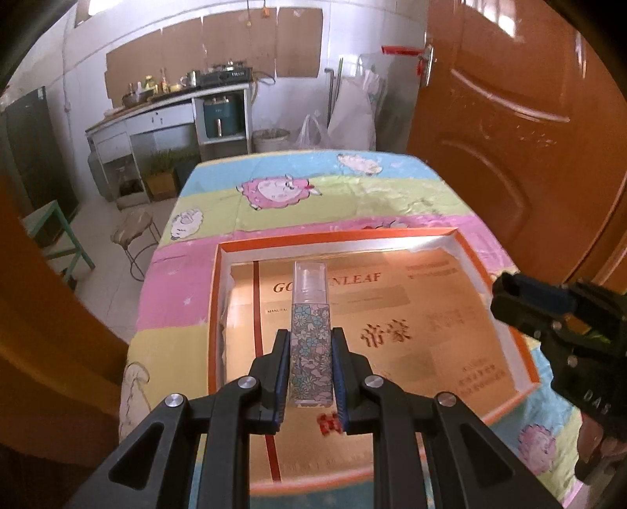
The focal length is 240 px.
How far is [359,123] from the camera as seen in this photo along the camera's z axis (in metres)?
1.141

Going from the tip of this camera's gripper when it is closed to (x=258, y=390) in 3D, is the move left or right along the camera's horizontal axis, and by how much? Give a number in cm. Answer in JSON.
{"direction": "left", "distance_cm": 1.8}

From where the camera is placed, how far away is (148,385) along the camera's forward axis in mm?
163

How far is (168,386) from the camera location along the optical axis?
0.167 m

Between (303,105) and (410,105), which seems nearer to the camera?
(410,105)

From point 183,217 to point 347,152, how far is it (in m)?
0.376

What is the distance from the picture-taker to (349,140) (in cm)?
122.6

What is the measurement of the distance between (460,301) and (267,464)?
249 mm

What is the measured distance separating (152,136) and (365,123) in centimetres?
152.7

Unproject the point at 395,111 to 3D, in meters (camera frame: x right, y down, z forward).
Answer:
(0.533, -1.027, 1.195)

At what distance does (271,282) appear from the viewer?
9.73 inches

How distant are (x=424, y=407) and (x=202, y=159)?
1.722m

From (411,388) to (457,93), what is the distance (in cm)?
87.5

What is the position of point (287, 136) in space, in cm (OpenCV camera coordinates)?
(-17.3, -99.4, 152.9)

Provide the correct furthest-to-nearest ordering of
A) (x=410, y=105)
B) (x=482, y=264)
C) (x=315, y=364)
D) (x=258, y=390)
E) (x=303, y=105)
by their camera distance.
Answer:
1. (x=303, y=105)
2. (x=410, y=105)
3. (x=482, y=264)
4. (x=315, y=364)
5. (x=258, y=390)

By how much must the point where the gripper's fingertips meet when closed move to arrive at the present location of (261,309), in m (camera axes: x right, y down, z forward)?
(-0.047, 0.000, 0.095)

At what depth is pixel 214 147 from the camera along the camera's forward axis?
1.369m

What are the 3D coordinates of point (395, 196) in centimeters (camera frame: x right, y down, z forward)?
(14.4, -13.2, 37.9)

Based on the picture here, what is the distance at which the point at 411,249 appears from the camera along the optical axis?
0.286 metres

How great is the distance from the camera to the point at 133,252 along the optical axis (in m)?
1.134

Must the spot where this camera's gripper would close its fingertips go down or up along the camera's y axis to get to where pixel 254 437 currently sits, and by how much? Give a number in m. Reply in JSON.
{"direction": "down", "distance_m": 0.090}

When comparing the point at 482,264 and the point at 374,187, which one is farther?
the point at 374,187

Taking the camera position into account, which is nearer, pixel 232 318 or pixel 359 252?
pixel 232 318

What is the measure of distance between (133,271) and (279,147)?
1.229 meters

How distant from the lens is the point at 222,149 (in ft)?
4.588

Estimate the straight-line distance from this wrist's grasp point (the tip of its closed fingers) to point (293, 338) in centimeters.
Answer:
2.2

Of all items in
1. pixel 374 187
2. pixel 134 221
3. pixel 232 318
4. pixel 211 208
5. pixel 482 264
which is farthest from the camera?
pixel 134 221
